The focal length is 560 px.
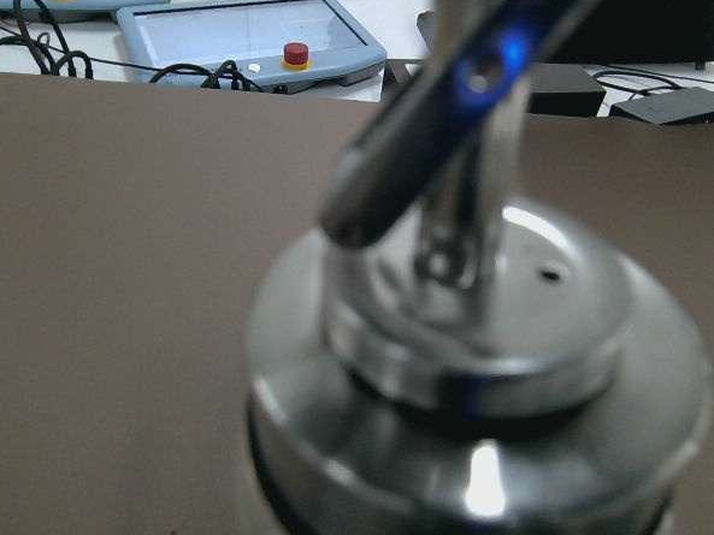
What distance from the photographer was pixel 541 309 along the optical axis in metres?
0.11

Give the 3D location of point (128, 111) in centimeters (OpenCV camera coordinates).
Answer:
(-17.0, -11.6, 41.3)

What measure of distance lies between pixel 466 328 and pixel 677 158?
416mm

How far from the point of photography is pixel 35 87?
424 mm

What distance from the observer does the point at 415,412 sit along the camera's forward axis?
0.351ft

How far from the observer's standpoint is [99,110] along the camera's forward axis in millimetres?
410

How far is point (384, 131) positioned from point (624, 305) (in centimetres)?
6.3

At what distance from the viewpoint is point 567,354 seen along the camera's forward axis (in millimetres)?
104

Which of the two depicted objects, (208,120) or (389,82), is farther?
(389,82)

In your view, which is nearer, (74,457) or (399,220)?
(399,220)

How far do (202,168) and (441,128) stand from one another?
0.31m

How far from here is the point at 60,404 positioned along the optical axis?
24.4 cm

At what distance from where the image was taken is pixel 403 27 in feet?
2.71

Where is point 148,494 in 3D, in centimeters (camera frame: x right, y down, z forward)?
(-8.2, 9.0, 22.0)

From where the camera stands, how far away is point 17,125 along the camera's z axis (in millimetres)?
387

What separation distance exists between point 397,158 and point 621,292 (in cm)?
6.0

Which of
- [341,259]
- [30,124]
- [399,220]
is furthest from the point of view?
[30,124]

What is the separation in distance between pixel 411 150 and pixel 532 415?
0.06 meters

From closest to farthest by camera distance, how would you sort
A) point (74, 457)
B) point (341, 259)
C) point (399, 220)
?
point (399, 220) → point (341, 259) → point (74, 457)

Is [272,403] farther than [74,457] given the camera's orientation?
No

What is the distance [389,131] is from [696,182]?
415mm

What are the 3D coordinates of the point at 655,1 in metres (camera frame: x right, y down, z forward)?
(0.249, -0.222, 0.462)

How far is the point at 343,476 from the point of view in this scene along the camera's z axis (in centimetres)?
10.3
